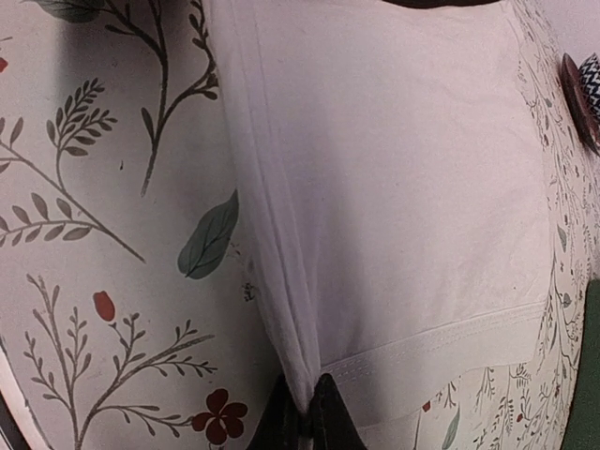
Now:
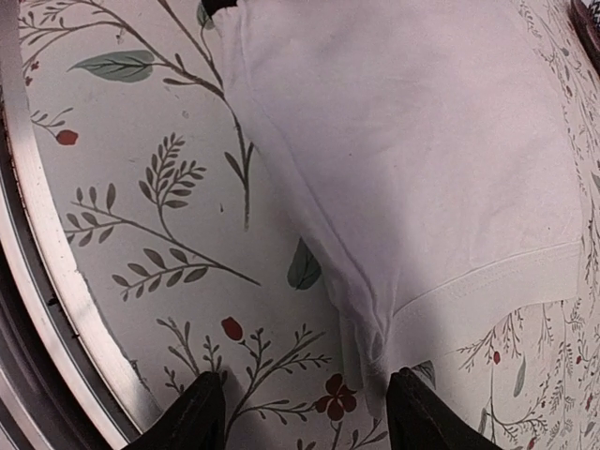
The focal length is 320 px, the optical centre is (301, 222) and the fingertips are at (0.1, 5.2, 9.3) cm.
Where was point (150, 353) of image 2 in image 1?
[13, 312]
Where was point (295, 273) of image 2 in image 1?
[188, 257]
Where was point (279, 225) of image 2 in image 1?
[180, 198]
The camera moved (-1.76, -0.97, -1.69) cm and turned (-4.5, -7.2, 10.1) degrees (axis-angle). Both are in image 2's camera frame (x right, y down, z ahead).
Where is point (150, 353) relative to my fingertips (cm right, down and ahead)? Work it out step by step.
In image 1: (13, 312)
Lens distortion: too large to triangulate
Depth by eye ~ 9.0 cm
Right of the camera ~ -4.9 cm
Down from the camera ~ 4.2 cm
From the fingertips = (right, down, depth) - fingertips = (-4.9, 4.2, 9.0) - (0.1, 5.2, 9.3) = (-5.0, -1.0, -0.3) cm
Between the fingers? no
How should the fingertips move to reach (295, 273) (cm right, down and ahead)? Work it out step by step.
In image 1: (188, 257)
Lens distortion: small
With the camera's turn undone = (188, 257) rotated by (4.5, 7.2, -10.1) degrees = (237, 246)
Shift in x = 237 - 295 = -58 px
Pixels from centre = 237 - 301 = -64 px
Depth = (focal length * move right - pixels from centre * move ahead) / shift = (320 * (-1.76) - (-64) * (-1.69)) / (-58) = (-563.2 - 108.16) / (-58) = -671.36 / (-58) = 11.6 cm
Right of the camera = (x - centre x) * depth / focal length = (295 - 301) * 11.6 / 320 = -0.2 cm
Down from the camera = (y - centre y) * depth / focal length = (273 - 222) * 11.6 / 320 = 1.8 cm
From the fingertips = (right, down, depth) - fingertips = (-0.2, 1.8, 11.6) - (0.1, 5.2, 9.3) = (-0.3, -3.4, 2.3) cm
Between the fingers? no
